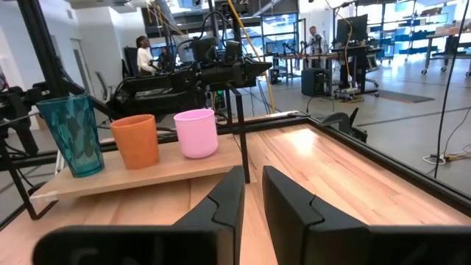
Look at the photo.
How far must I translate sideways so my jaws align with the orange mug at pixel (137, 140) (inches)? Roughly 7.9 in to the left.
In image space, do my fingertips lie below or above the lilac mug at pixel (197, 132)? In the image, the fingertips are below the lilac mug at pixel (197, 132).
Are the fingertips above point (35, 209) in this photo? Yes.
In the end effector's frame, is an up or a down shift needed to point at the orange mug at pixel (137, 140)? Move the gripper down.
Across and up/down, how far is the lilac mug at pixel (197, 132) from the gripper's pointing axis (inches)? Move the gripper 3.3 in to the left and 4.4 in down.
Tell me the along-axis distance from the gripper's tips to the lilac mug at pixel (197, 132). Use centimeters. Close to 35.5 cm.
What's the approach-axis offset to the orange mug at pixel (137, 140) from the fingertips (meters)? Close to 0.335 m.
